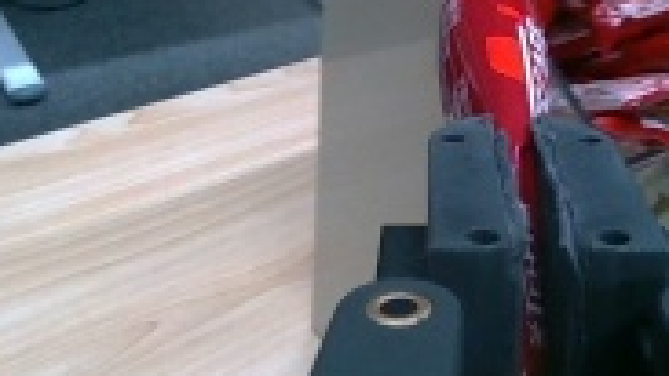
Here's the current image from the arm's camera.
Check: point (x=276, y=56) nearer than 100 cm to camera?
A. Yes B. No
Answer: B. No
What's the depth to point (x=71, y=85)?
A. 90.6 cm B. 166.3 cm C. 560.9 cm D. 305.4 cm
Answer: B. 166.3 cm
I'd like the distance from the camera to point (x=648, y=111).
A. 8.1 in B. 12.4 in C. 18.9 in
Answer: A. 8.1 in
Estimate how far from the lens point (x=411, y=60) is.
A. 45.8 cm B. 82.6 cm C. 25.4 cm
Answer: C. 25.4 cm
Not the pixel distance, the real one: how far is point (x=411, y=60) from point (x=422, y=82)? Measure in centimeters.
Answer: 0.8 cm
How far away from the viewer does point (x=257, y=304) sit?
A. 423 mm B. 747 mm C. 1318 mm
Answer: A. 423 mm
